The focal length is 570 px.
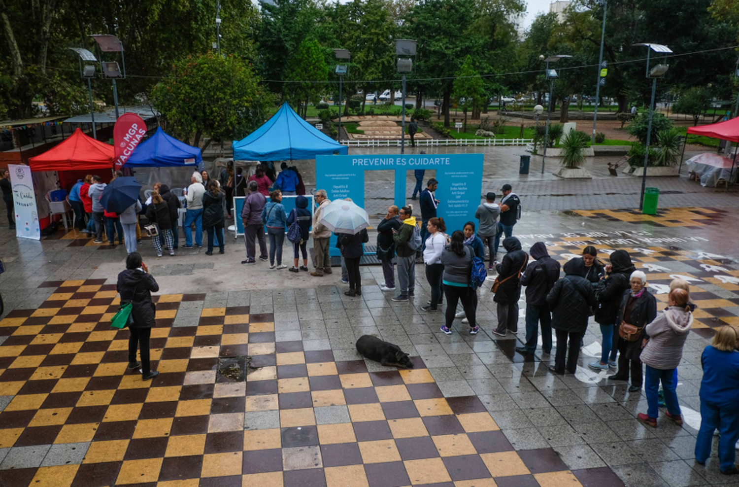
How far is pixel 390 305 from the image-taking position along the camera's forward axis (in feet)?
32.1

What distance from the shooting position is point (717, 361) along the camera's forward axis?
5.23 metres

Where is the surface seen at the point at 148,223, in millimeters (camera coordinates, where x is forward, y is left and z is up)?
(14203, 5515, 510)

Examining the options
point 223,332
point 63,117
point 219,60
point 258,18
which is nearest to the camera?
point 223,332

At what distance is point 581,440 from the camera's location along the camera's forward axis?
6.02 metres

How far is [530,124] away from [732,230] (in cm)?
3515

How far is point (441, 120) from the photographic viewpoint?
48625 mm

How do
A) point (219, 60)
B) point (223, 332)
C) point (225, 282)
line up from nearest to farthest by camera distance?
point (223, 332)
point (225, 282)
point (219, 60)

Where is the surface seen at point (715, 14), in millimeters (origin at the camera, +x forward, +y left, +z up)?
(31406, -19102, 12657)

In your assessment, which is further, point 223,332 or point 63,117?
point 63,117

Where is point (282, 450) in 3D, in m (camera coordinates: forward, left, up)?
(5.83, 0.89, -2.12)

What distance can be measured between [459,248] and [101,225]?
949 cm

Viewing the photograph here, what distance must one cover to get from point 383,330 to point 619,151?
26.3 metres

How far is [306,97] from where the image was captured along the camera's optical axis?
3678cm

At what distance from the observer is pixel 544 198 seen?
19.8m

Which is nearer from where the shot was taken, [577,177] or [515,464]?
[515,464]

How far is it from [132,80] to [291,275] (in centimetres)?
2105

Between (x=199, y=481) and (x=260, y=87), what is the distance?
62.9 feet

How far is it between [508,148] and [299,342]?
94.1 feet

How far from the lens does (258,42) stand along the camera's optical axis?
3706 centimetres

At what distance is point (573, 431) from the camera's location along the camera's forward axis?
6191mm

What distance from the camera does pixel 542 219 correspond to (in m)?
16.7

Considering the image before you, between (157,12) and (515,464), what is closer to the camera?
(515,464)
